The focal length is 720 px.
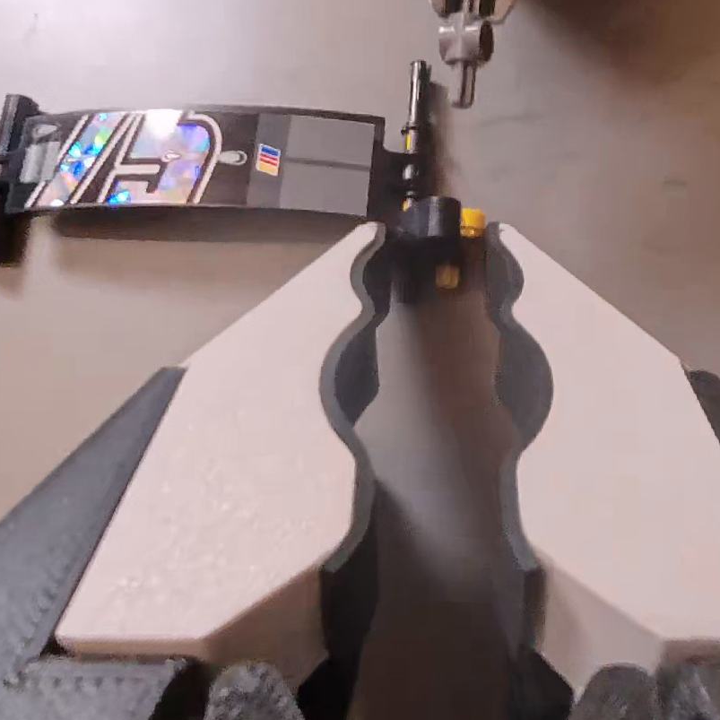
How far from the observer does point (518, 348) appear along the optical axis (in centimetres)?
10.0

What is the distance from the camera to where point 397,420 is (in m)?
0.151

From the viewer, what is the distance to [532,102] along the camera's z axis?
156mm

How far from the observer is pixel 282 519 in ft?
0.255

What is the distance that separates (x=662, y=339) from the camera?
0.465ft

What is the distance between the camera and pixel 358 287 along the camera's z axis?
0.113 m

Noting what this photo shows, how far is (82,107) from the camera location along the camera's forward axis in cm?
18.0

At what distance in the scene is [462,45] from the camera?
0.122 m

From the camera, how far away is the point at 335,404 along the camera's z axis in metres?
0.096
